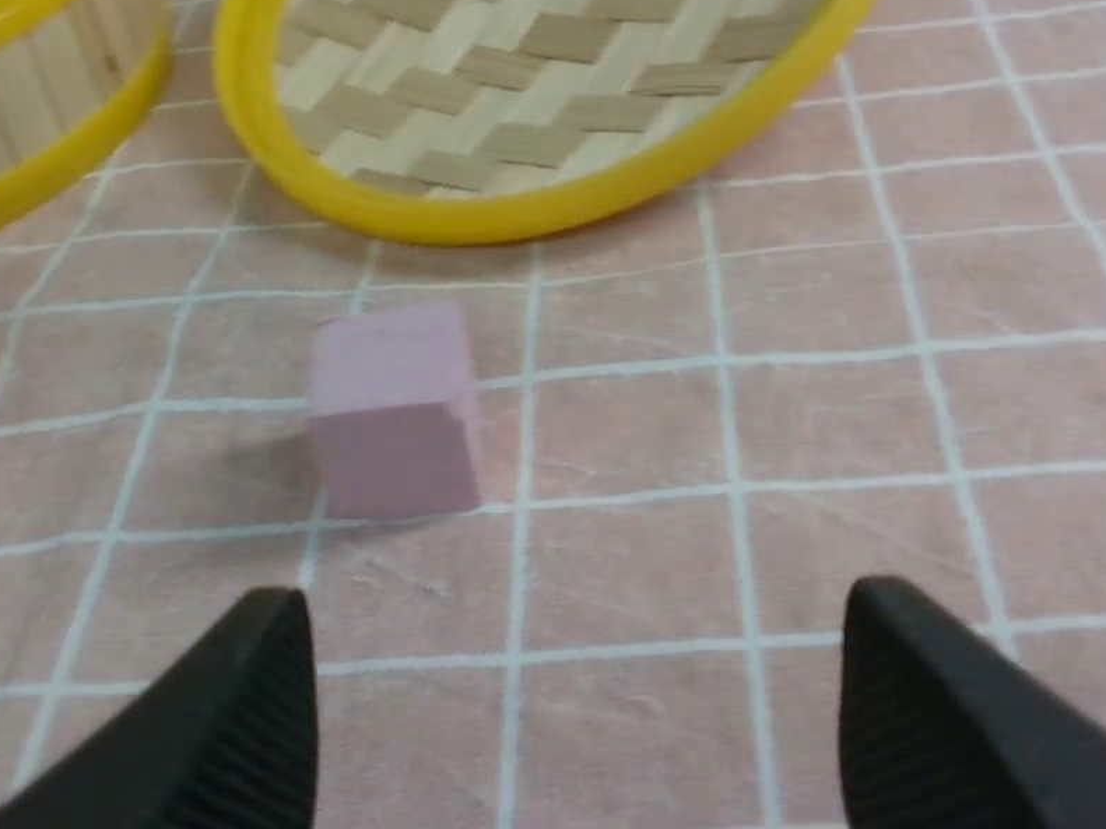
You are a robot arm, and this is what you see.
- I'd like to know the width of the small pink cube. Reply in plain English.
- About 35 mm, judging by the image.
